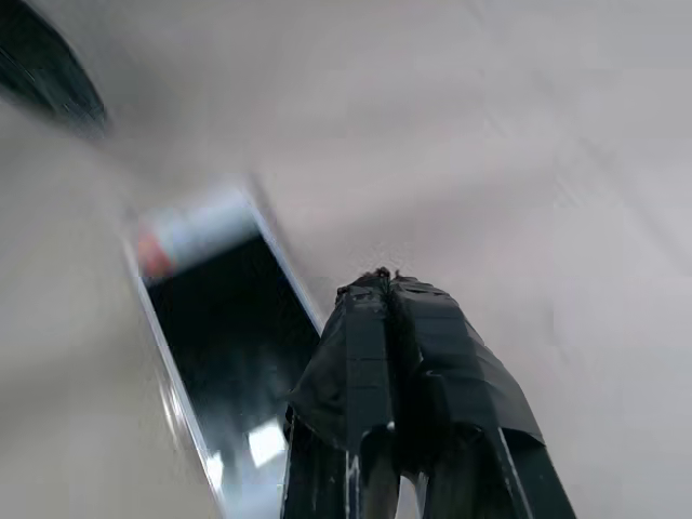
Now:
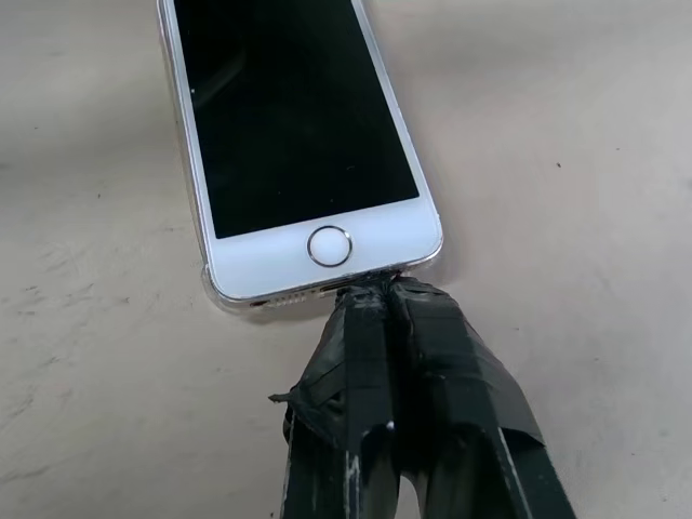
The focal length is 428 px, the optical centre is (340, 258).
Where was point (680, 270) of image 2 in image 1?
[545, 423]
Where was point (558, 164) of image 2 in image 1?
hidden
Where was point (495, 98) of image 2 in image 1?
hidden
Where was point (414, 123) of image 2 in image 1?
hidden
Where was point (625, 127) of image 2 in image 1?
[494, 309]
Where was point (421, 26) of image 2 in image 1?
[336, 253]
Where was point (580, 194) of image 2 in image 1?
hidden
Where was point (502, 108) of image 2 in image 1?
hidden
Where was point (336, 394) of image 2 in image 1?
on the gripper
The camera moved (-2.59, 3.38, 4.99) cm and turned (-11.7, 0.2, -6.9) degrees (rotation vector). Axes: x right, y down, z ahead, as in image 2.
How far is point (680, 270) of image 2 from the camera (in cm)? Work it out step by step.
Match in image 1: (545, 423)
Lens distortion: small
Without the rotation = (545, 423) rotated by (11.7, -0.2, 6.9) degrees = (516, 350)
Parallax in x = 516 - 680 = -164 px
Pixels from centre = 516 - 340 = 176 px
Depth = (focal length · move right - pixels from centre · move ahead) / parallax = (428 · (-2.59) - 176 · 4.99) / (-164) = (-1108.52 - 878.24) / (-164) = -1986.76 / (-164) = 12.1 cm
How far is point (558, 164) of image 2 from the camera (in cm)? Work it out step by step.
Match in image 1: hidden, so can't triangulate
Estimated depth ≈ 12.7 cm
